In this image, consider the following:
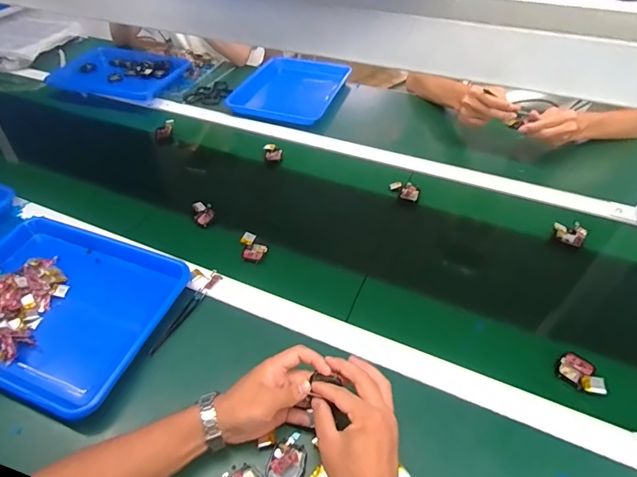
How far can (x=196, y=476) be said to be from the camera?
0.42 meters

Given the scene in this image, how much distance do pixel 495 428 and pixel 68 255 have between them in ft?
2.12

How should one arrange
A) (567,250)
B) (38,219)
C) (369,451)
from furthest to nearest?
(567,250) > (38,219) > (369,451)

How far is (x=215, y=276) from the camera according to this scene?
0.61 meters

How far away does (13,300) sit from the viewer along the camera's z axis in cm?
53.1

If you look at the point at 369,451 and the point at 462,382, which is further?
the point at 462,382

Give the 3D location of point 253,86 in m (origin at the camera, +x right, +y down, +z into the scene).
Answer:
(-0.173, -0.400, 1.051)

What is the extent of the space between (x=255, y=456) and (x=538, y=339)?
1.275ft

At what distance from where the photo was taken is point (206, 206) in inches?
27.52

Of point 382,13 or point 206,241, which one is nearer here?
point 382,13

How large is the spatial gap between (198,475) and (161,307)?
0.21m

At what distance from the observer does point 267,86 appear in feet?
3.71

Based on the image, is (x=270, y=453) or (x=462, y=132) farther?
(x=462, y=132)

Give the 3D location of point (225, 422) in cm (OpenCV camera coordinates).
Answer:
(-9.9, 19.4, 41.8)

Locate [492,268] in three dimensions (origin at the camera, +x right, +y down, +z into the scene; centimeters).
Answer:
(48.8, 8.4, 118.0)

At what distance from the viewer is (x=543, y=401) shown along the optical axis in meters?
0.52

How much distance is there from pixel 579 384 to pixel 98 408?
0.58m

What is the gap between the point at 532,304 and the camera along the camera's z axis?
1.15 meters

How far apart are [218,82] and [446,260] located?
80.7 cm

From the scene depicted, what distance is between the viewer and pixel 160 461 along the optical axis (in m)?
0.40

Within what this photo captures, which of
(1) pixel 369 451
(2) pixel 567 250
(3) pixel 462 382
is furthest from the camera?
(2) pixel 567 250

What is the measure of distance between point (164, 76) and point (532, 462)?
1.10m

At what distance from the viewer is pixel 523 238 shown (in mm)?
1141
